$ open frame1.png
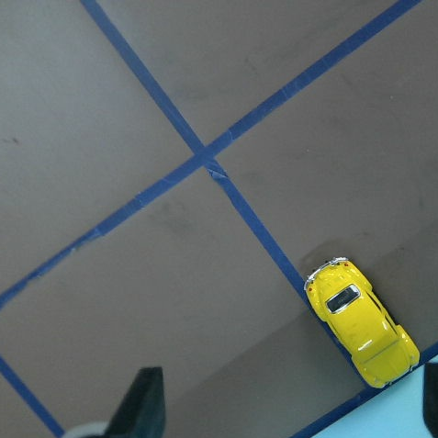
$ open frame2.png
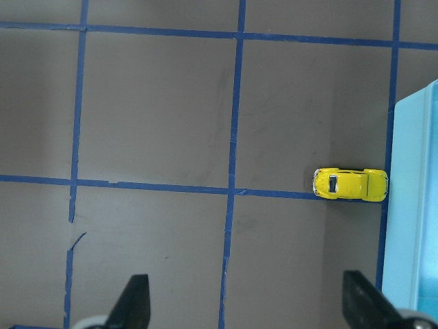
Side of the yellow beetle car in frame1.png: right.
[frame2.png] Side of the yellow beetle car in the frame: right.
